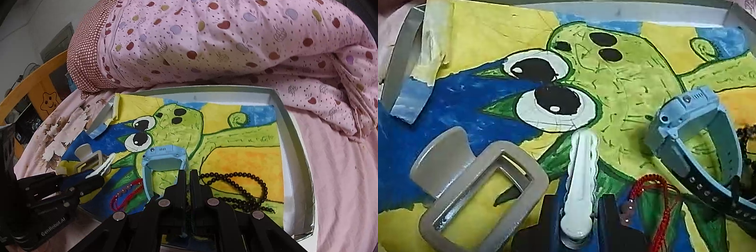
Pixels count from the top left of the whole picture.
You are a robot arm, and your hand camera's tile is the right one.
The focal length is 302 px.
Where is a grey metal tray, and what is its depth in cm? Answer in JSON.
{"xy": [404, 47], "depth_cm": 19.1}
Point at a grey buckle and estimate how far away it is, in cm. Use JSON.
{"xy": [485, 199], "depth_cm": 15.7}
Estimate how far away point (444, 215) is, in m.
0.120
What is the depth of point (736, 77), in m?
0.262
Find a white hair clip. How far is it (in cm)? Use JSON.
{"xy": [582, 174], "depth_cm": 13.0}
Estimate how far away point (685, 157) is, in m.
0.156
